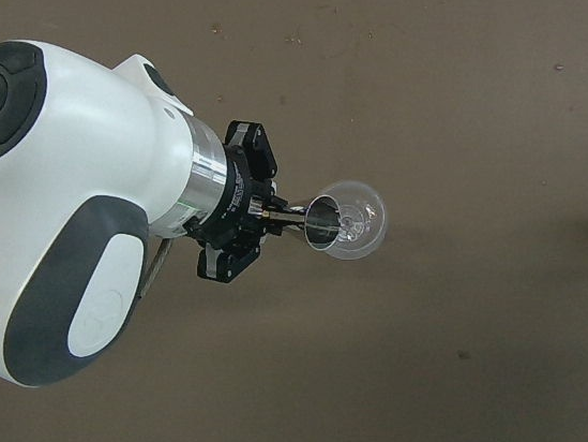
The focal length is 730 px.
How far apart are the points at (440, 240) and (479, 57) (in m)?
0.223
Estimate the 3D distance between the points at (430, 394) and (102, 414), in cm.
37.0
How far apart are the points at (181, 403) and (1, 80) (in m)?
0.564
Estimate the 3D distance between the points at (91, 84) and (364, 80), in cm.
52.2
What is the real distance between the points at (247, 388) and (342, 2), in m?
0.463
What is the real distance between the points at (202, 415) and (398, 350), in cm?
23.3
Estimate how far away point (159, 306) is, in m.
0.841
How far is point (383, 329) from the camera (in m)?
0.838
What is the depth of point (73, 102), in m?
0.365
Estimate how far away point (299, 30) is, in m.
0.878
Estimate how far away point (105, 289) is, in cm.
39.6
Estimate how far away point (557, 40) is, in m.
0.877
